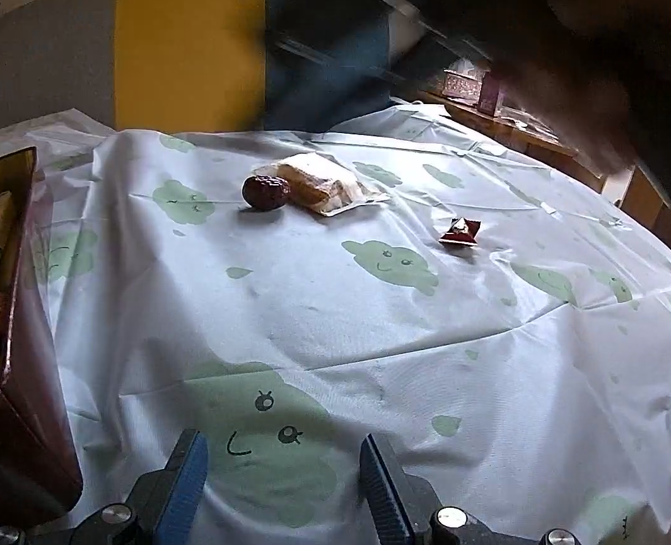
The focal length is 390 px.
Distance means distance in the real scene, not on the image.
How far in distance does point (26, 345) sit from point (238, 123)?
940 mm

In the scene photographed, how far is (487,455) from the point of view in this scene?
0.13 m

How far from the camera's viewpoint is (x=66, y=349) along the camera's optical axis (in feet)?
0.45

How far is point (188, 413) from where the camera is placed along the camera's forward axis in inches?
4.71

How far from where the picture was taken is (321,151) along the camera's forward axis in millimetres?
411

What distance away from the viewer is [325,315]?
181mm

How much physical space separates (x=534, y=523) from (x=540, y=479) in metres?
0.02

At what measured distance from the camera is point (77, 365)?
13.3cm

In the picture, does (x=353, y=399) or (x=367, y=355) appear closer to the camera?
(x=353, y=399)

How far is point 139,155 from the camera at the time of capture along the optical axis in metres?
0.31

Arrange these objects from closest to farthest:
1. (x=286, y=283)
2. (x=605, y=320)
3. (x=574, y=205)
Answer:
(x=286, y=283), (x=605, y=320), (x=574, y=205)

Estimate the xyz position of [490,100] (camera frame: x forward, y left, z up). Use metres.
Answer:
(1.053, -0.487, 0.544)

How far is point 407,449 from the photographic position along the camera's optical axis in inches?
4.93

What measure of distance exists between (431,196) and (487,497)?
30.1 centimetres

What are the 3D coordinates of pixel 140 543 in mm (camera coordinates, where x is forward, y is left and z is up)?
(57, 39, -54)

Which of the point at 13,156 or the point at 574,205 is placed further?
the point at 574,205

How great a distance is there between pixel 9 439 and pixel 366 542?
102 millimetres

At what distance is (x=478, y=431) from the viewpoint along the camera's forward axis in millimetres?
138

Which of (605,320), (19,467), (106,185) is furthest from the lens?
(106,185)

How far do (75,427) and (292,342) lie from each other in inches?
3.75

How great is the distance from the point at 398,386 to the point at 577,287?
215mm

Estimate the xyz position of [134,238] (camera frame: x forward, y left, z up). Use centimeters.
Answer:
(20.8, 11.8, 2.4)

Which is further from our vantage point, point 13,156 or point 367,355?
point 13,156
